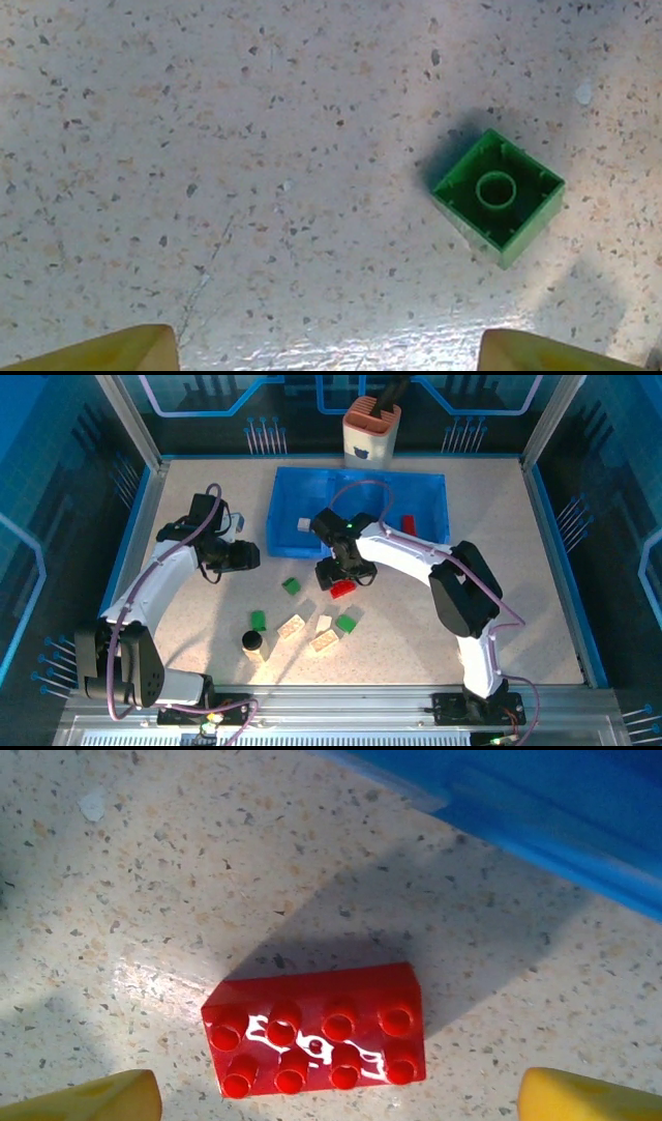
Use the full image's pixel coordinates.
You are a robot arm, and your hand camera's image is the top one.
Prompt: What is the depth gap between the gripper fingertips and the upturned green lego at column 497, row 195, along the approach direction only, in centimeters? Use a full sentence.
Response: Depth-wise, along the approach, the upturned green lego at column 497, row 195 lies in front of the fingers by 11.4 centimeters.

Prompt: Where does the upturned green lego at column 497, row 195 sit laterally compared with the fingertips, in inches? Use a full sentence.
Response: For the fingers to line up with the upturned green lego at column 497, row 195, the hand should shift 2.3 inches to the right.

